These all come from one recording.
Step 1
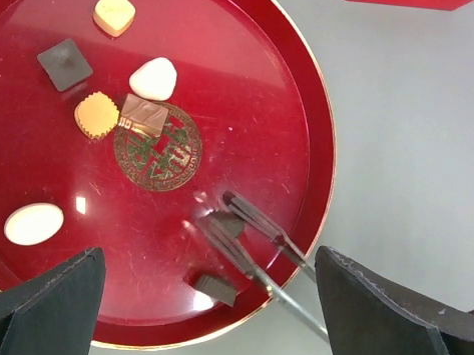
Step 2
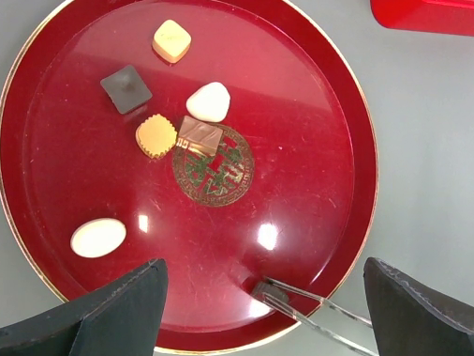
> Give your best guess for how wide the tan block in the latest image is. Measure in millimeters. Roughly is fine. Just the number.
33
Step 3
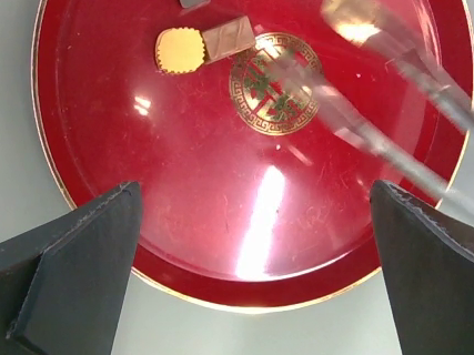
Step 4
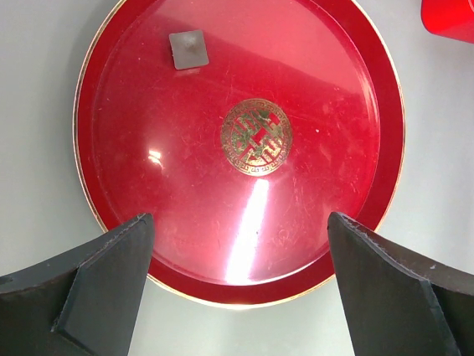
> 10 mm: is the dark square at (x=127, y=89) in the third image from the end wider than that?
yes
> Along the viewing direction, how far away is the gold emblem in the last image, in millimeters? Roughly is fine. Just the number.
300
